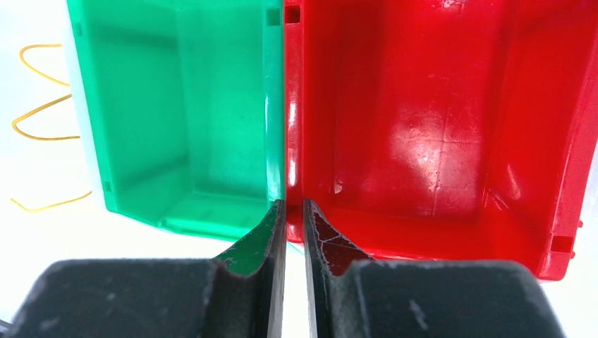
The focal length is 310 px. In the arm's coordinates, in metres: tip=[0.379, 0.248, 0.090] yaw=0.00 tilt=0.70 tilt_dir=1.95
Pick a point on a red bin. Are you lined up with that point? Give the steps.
Red bin: pixel (443, 89)
Going straight down, the gripper lands at: (296, 201)
Error right in the picture ~ 0.072 m
Error up in the picture ~ 0.056 m
Picture right, in the arm's axes = (cos(yaw), sin(yaw)) = (cos(0.00), sin(0.00)) = (1.000, 0.000)
Picture up, in the arm's axes = (-sin(yaw), cos(yaw)) = (0.000, 1.000)
Move = error right * picture right + error up * picture up = 0.072 * (1.000, 0.000) + 0.056 * (0.000, 1.000) = (0.072, 0.056) m
Target = tip + move = (0.379, 0.248) + (0.072, 0.056) = (0.451, 0.304) m
Distance to move = sqrt(0.072**2 + 0.056**2) = 0.091 m
Lined up (within 0.02 m)? 0.091 >= 0.02, so no
